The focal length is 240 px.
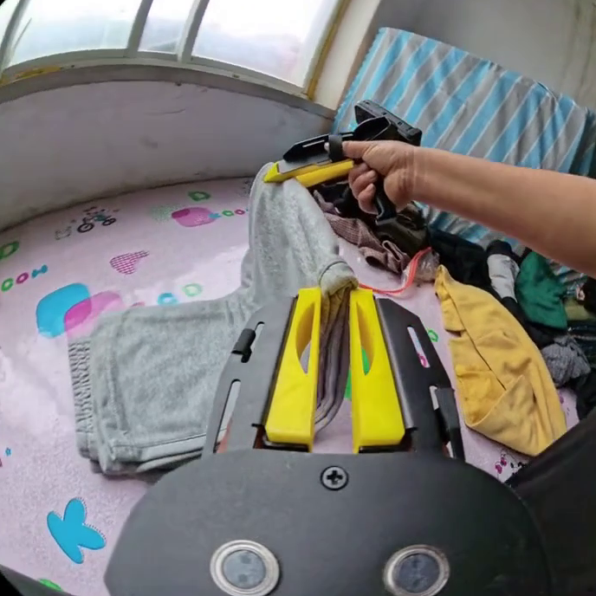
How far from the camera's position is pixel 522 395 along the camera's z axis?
0.437 meters

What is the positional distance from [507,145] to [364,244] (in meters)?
0.920

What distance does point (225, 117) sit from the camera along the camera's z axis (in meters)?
0.975

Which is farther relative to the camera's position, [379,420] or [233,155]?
[233,155]

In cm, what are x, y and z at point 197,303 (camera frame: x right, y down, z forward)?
(-22.3, 1.3, 51.8)

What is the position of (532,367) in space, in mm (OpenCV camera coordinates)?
(670, 211, 477)

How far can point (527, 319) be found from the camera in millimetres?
761

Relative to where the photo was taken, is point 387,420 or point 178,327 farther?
point 178,327

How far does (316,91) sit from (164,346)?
76.13 inches

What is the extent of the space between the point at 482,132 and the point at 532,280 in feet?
2.592

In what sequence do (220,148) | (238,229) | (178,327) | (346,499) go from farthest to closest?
(220,148) > (238,229) > (178,327) > (346,499)

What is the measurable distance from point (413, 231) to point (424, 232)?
0.061m

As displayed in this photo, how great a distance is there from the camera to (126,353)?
1.255ft

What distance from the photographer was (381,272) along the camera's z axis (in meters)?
0.892

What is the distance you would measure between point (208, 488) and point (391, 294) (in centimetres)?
83.0

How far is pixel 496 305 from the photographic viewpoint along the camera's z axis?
2.252 feet

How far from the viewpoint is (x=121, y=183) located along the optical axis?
0.838 metres

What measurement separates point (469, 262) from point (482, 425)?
2.852 feet

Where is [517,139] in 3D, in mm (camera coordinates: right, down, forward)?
(1025, -769, 694)

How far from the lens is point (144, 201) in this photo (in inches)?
33.94

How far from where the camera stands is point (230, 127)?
1.036 m

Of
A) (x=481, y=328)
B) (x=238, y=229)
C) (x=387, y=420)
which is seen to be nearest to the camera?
(x=387, y=420)

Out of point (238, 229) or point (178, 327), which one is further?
point (238, 229)
